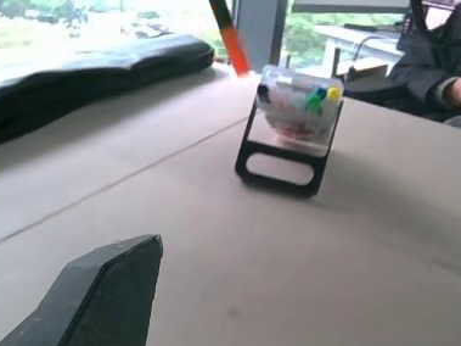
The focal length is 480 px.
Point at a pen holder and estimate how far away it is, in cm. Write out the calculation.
Pixel: (291, 132)
Edge pixels: (273, 189), (305, 75)
Size in pixels = √((305 - 273)² + (189 - 75)²) = 118 px
Real size ≈ 9.7 cm
Distance from the camera = focal length × real size / size in pixels = 480 × 9.7 / 118 = 39.5 cm
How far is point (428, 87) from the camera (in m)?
0.955
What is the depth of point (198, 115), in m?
0.538
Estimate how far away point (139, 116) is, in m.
0.507
